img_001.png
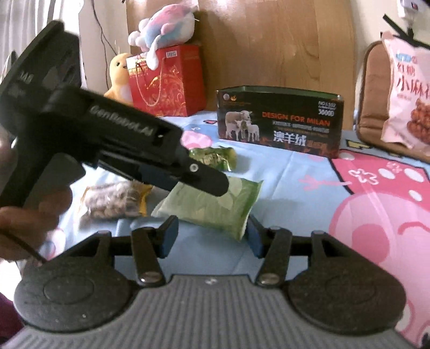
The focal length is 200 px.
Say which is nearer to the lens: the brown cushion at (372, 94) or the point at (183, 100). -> the brown cushion at (372, 94)
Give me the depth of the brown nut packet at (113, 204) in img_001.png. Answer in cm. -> 17.5cm
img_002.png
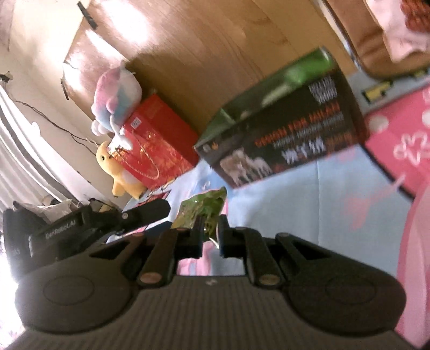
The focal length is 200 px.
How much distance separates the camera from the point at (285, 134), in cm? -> 19.3cm
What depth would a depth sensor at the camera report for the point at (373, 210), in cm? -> 11.3cm
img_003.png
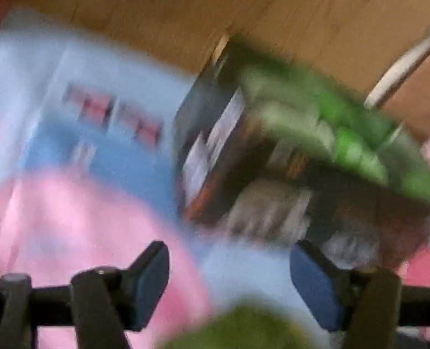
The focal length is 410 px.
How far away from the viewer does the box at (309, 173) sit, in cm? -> 22.8cm
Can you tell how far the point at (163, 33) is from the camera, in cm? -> 39.6cm
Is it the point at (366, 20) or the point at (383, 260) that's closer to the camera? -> the point at (383, 260)
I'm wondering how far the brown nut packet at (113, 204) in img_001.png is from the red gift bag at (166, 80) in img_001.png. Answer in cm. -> 41.1cm
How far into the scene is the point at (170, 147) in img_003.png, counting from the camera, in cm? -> 29.6cm
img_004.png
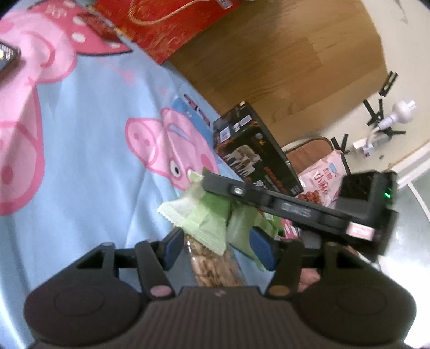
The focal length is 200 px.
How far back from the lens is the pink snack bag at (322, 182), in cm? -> 56.4cm
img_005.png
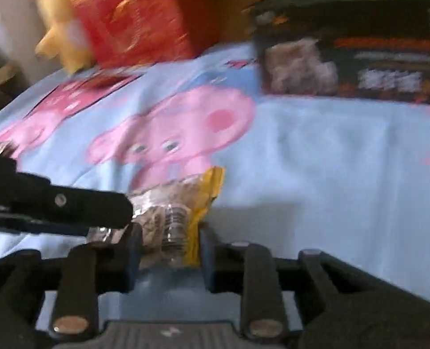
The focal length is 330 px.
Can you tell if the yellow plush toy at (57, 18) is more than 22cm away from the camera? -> yes
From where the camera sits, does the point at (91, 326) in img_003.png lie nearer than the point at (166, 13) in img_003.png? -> yes
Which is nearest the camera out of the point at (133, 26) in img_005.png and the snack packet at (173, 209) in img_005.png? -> the snack packet at (173, 209) in img_005.png
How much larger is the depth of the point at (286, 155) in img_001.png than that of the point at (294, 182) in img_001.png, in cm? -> 5.8cm
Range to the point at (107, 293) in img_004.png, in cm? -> 5.2cm
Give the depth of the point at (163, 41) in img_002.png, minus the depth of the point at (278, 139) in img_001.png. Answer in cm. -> 8.2cm
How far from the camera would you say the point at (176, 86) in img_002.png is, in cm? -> 45.4cm
